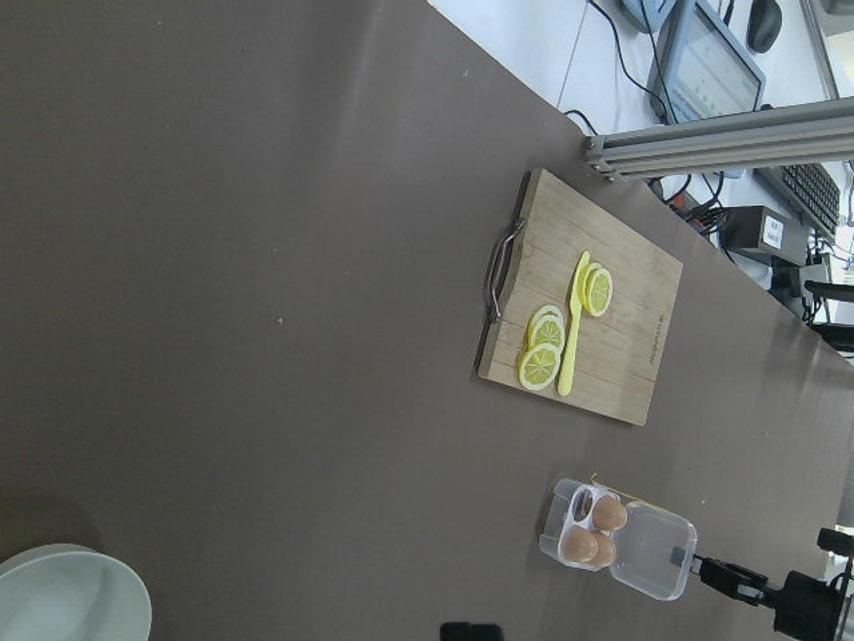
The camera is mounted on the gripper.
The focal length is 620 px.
the egg at (609, 513) span across (cm): 4.1
the white bowl at (63, 593) depth (cm): 42.9
